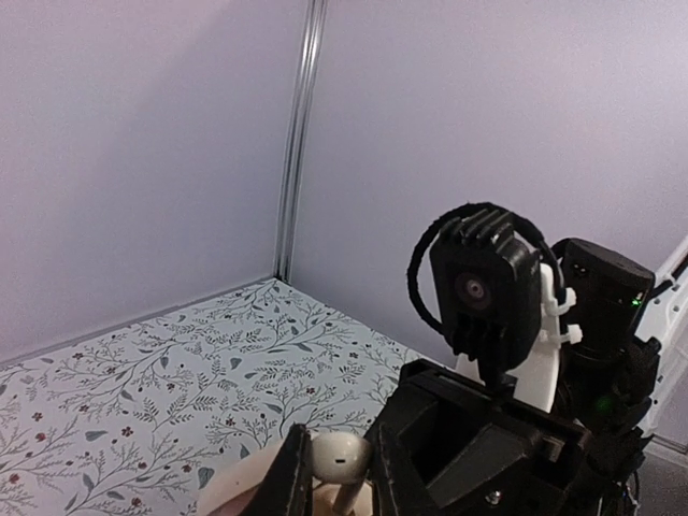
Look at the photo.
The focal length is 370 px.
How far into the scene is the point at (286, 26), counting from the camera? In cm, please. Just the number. 69.1
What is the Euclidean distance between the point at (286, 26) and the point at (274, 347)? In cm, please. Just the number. 66.5
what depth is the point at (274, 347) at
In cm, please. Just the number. 62.4
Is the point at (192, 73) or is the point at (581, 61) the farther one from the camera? point at (192, 73)
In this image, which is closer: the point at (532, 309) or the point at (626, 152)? point at (532, 309)
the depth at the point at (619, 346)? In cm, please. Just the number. 15.9
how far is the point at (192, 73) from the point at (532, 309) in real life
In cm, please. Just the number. 66.5
